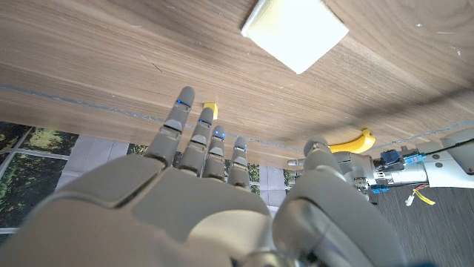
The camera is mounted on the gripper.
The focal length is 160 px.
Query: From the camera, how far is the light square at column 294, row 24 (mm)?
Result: Around 185 millimetres
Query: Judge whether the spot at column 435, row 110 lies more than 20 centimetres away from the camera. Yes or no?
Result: Yes
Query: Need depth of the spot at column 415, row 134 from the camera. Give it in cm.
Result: Around 47.0 centimetres
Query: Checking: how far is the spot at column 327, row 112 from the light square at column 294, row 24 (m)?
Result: Around 0.250 metres
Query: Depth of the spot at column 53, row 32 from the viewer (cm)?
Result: Around 22.6 centimetres
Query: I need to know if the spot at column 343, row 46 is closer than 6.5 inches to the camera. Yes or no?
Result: No
